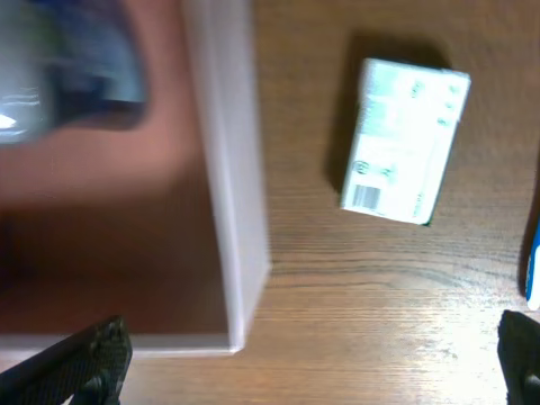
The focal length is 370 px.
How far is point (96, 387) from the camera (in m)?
0.083
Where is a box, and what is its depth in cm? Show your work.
Pixel: (412, 95)
Opposite edges: (391, 218), (418, 66)
Size in pixels = √((418 - 391)² + (218 - 66)²) = 154 px
True size ≈ 8.5 cm
Depth = focal length × true size / size in pixels = 370 × 8.5 / 154 = 20.4 cm
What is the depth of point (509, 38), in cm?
21.1
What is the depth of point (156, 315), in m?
0.216
